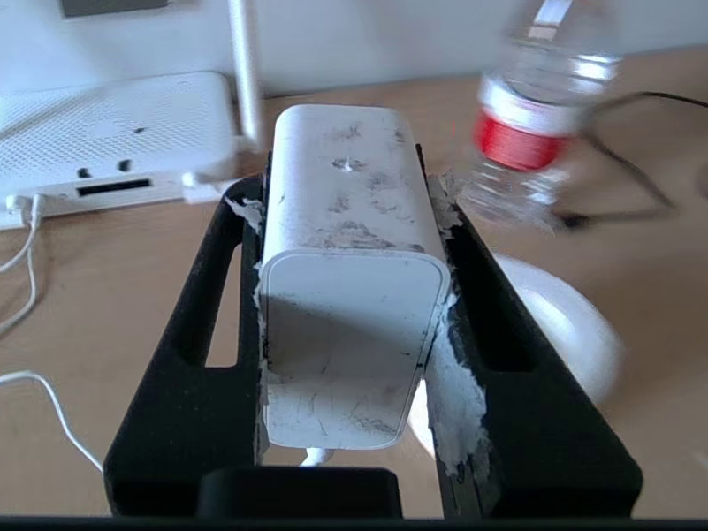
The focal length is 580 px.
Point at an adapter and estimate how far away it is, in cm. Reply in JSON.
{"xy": [350, 248], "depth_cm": 8.5}
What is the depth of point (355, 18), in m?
0.54
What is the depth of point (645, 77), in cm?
58.4
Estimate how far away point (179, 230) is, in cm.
46.3
